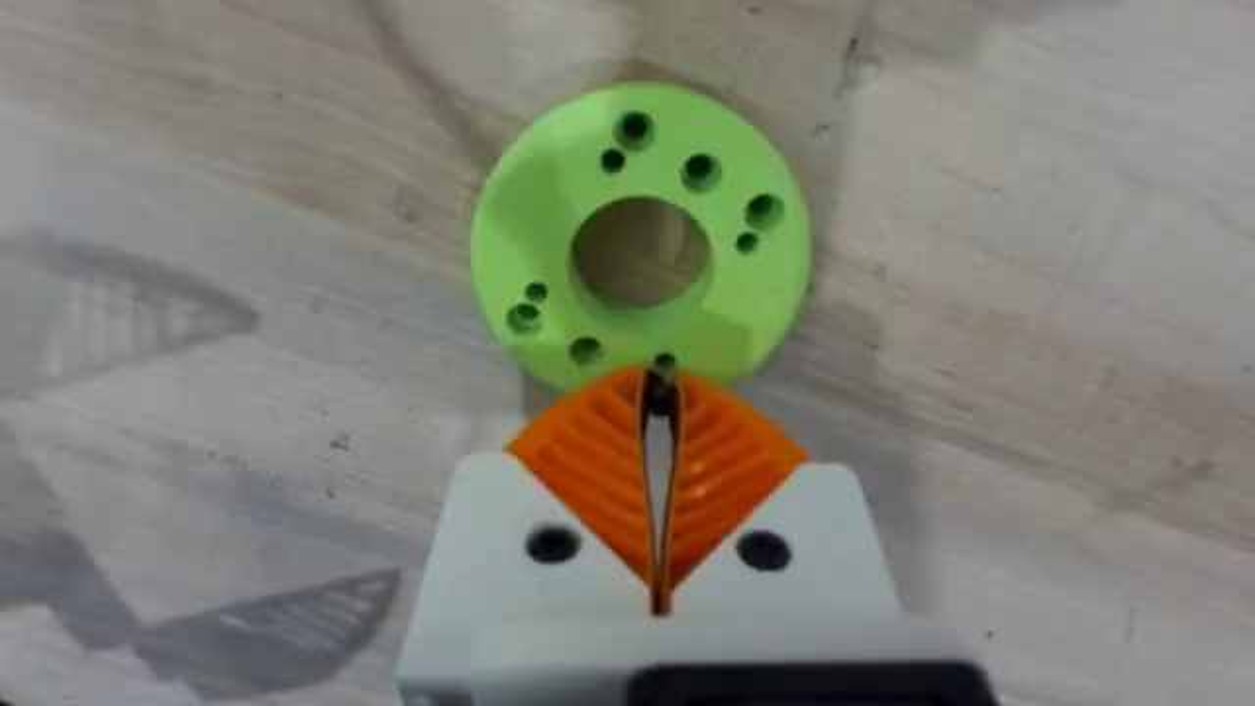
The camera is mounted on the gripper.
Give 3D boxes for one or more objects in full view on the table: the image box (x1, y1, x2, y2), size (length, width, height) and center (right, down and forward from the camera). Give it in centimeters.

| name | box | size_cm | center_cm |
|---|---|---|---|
| green plastic ring | [471, 84, 810, 390] | [8.4, 7.4, 3.1] | [0.5, -3.0, 18.6] |

